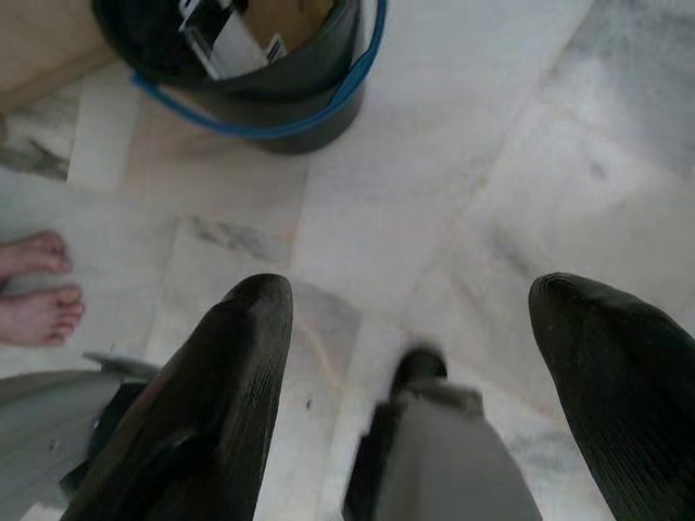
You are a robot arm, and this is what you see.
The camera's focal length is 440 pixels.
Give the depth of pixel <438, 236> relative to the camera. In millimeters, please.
638 mm
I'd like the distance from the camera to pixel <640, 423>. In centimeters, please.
6.4 cm
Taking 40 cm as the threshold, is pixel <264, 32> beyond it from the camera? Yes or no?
yes
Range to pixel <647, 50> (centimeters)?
62.5 cm
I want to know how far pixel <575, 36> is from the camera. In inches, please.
25.2 in
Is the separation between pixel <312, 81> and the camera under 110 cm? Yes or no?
yes
